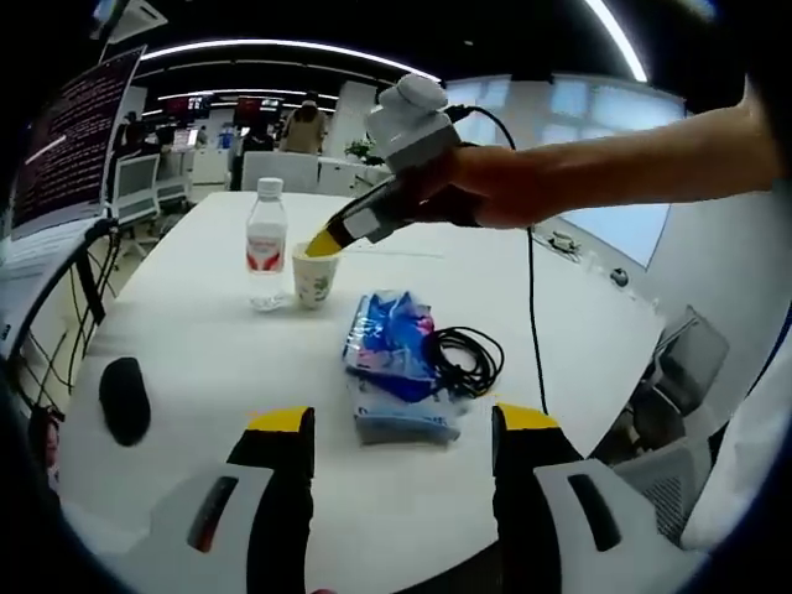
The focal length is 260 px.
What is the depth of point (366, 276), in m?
0.486
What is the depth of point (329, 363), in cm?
28.3
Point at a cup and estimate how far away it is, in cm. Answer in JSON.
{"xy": [314, 272], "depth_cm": 32.6}
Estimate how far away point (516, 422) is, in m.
0.088
